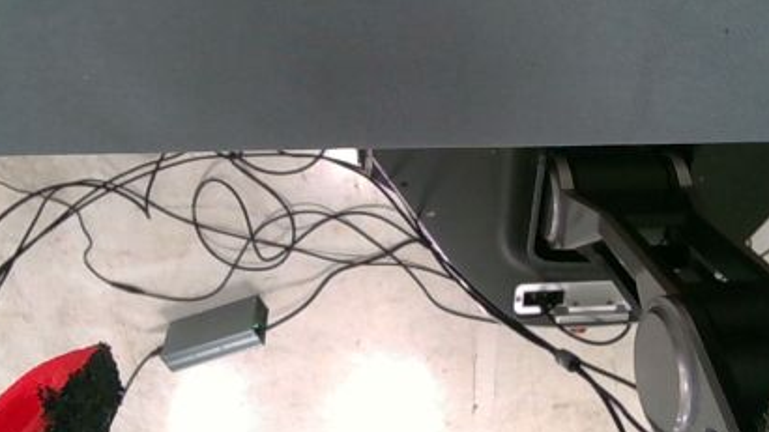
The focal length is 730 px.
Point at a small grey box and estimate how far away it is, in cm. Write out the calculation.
Position in the image: (236, 326)
Edges: (163, 348), (267, 317)
Apparent size = sqrt((267 - 163)^2 + (348 - 317)^2) = 109 px
Physical size: about 21.9 cm
Distance from the camera = focal length * physical size / apparent size = 730 * 21.9 / 109 = 146.7 cm
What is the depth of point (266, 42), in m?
0.226
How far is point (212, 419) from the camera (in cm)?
168.6
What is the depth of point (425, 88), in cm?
23.7
